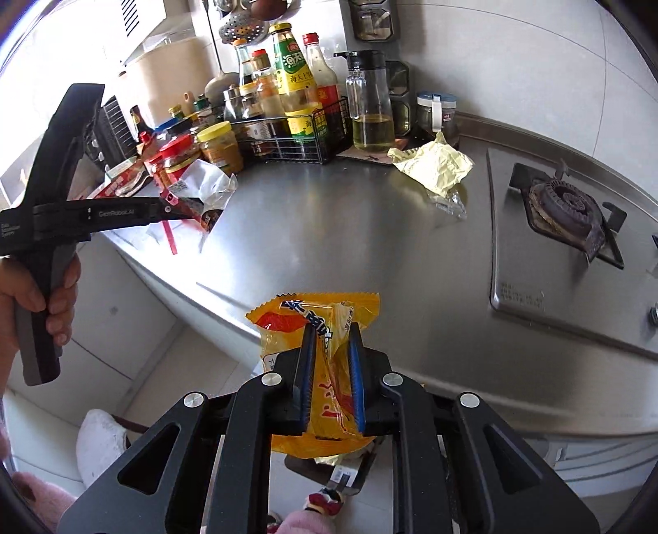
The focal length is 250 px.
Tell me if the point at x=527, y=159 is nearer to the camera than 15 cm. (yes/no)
No.

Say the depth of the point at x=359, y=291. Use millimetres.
232 mm or so.

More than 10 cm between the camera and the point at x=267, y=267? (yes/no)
Yes.

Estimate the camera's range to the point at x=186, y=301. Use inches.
10.7 in, roughly.

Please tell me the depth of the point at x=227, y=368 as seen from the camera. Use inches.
40.7 in or so.

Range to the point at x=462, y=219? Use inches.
About 10.9 in.

